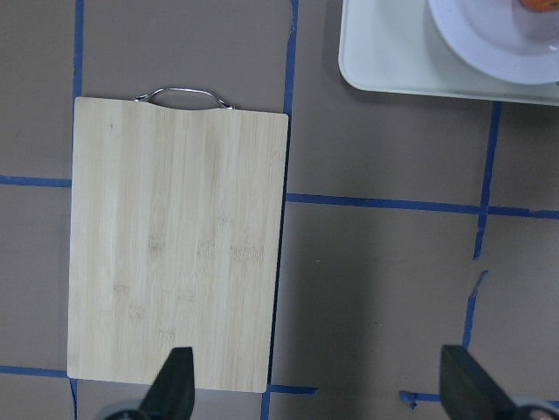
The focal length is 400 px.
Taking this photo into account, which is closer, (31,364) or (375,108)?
(375,108)

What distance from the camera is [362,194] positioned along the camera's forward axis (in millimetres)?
479

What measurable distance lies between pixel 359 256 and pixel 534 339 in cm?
24.0

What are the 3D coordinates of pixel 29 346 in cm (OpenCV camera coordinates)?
(-31.2, 16.7, 49.9)

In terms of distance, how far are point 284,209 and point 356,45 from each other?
20.2 cm

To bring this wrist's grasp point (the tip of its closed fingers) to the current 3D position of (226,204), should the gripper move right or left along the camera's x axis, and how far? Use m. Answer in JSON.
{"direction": "left", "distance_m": 0.076}

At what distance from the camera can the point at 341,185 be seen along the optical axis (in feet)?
1.567

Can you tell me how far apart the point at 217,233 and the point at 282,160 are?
0.369 ft

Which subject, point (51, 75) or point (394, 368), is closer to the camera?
point (51, 75)

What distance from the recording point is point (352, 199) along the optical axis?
48.0 centimetres

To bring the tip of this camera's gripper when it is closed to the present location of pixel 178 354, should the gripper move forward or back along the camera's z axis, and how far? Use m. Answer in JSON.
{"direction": "back", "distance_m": 0.022}

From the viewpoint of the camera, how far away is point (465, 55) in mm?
448

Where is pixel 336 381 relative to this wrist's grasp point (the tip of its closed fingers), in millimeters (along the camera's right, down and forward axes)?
(56, 153, 344)

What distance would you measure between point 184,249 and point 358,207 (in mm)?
210

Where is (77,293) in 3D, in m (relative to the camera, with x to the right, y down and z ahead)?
(-0.243, 0.097, 0.481)

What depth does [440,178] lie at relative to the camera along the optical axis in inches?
18.75

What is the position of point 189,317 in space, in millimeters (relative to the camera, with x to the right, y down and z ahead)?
(-111, 126, 483)

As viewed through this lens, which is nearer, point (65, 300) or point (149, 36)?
point (149, 36)

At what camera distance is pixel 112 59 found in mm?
460

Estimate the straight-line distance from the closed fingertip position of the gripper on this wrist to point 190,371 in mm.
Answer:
48

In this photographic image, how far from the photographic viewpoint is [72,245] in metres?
0.475

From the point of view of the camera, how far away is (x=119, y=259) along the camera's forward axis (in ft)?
1.561

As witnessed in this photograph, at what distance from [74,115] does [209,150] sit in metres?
0.157

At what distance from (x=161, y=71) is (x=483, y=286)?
0.456 m

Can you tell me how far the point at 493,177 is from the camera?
47.6cm
